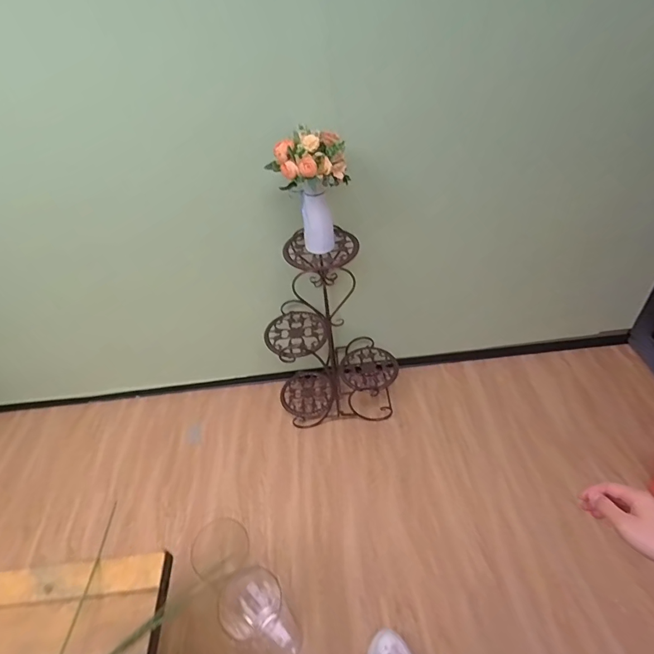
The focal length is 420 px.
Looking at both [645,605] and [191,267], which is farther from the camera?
[191,267]

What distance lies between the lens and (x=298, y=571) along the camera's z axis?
1315 mm

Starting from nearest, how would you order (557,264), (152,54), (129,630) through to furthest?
(129,630) → (152,54) → (557,264)

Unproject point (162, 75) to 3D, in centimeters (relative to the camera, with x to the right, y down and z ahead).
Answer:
(-51.9, -79.3, 132.5)

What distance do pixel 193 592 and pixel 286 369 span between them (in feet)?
2.776

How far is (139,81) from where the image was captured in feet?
4.305

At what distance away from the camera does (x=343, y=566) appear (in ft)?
4.330

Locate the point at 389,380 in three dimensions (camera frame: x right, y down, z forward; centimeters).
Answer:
(23.8, 20.4, 159.3)

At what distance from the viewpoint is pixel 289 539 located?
1.370 metres

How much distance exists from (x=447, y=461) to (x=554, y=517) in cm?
35.1

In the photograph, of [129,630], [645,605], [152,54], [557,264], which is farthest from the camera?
[557,264]

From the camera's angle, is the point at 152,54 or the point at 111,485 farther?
the point at 111,485

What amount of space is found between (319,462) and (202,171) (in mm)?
1122

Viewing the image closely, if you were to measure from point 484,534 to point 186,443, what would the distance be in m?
1.124

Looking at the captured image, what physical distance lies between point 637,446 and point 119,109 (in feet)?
6.574

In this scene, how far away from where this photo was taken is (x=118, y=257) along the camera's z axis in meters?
1.653

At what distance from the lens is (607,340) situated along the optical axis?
5.524ft

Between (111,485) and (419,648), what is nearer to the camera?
(419,648)

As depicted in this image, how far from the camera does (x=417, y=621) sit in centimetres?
118.2

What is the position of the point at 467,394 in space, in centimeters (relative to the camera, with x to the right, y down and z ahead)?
(54.6, 26.4, 163.3)

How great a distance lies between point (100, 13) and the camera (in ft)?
3.992

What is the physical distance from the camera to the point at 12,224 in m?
1.530

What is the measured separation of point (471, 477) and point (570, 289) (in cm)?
80.6
